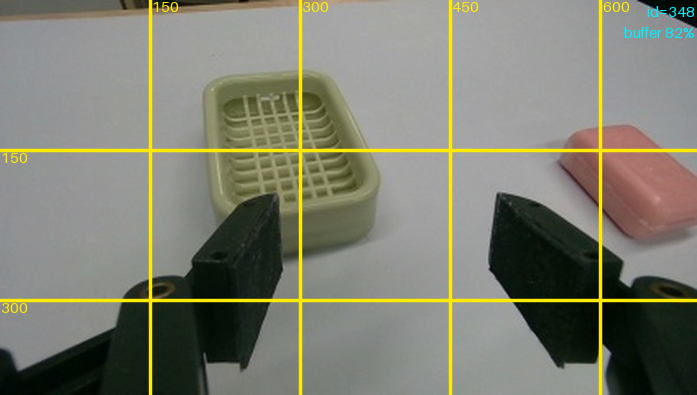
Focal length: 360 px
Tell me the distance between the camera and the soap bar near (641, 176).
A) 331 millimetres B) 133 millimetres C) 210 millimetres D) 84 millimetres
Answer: C
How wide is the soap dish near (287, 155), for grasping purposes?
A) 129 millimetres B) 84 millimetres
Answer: B
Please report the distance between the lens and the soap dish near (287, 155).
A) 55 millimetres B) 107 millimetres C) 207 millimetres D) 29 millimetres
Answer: C
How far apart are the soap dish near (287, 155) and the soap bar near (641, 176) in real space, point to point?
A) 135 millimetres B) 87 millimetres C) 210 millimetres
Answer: C
